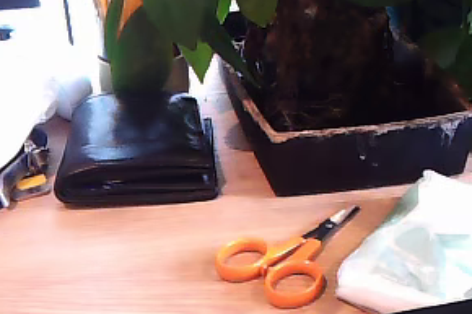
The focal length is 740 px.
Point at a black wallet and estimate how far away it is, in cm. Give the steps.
Location: (137, 148)
Edge pixels: (65, 150), (212, 150)
Span in the image = 212 - 65 = 147 px
Actual span ~ 8.8 cm
Distance = focal length * actual span / span in the image = 740 * 8.8 / 147 = 44.3 cm
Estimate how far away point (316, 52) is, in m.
0.464
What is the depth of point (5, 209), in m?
0.434
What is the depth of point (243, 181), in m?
0.448
